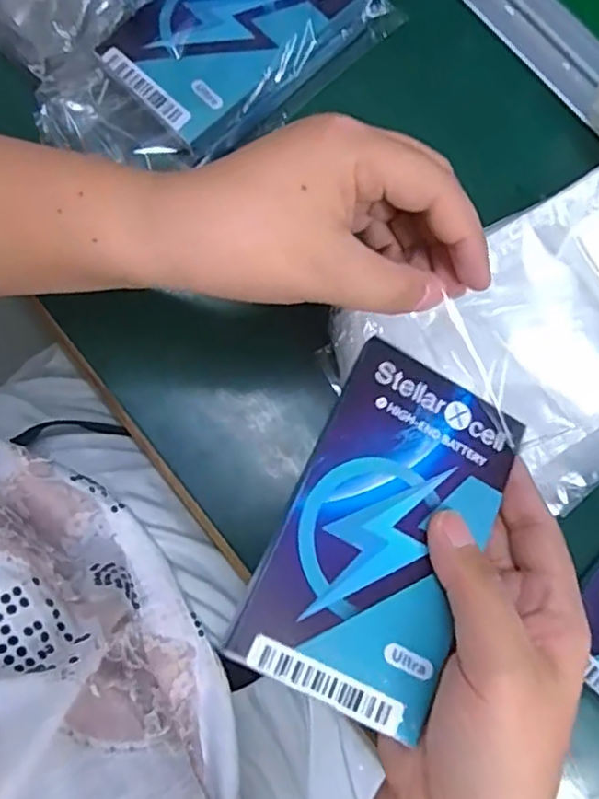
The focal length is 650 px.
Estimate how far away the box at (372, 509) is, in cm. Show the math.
Opposite edges: (462, 388), (315, 698)
Actual size ~ 13.0 cm
Apparent size = sqrt((462 - 315)**2 + (698 - 388)**2) = 343 px
Depth = focal length * actual size / apparent size = 650 * 13.0 / 343 = 24.6 cm
